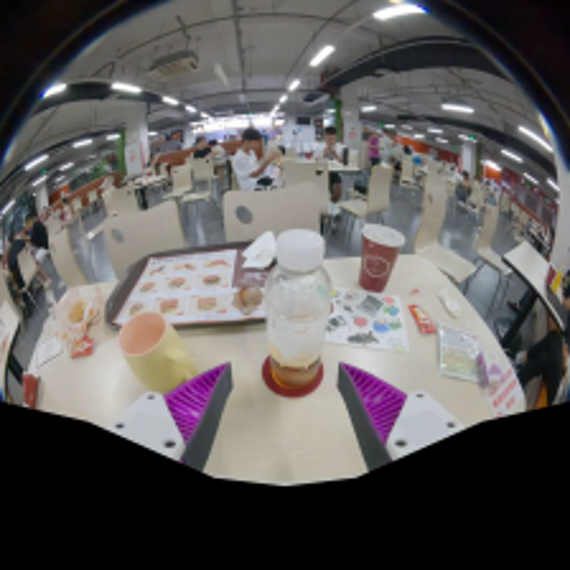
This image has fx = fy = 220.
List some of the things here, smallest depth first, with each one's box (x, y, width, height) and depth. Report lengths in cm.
clear plastic bottle: [265, 229, 66, 160]; 18.6 cm
yellow mug: [120, 313, 78, 81]; 23.2 cm
red round coaster: [262, 356, 61, 41]; 29.1 cm
clear plastic packet: [438, 323, 43, 61]; 30.2 cm
red sauce packet: [410, 305, 28, 31]; 37.0 cm
red paper cup: [359, 224, 46, 69]; 38.0 cm
brown serving tray: [104, 242, 168, 89]; 48.0 cm
crumpled white napkin: [244, 232, 33, 38]; 53.2 cm
beige chair: [104, 201, 84, 79]; 67.2 cm
beige chair: [224, 183, 97, 59]; 72.0 cm
beige chair: [412, 170, 64, 115]; 128.3 cm
beige chair: [285, 160, 46, 56]; 157.1 cm
beige chair: [338, 165, 54, 69]; 173.2 cm
beige chair: [163, 165, 30, 36]; 288.4 cm

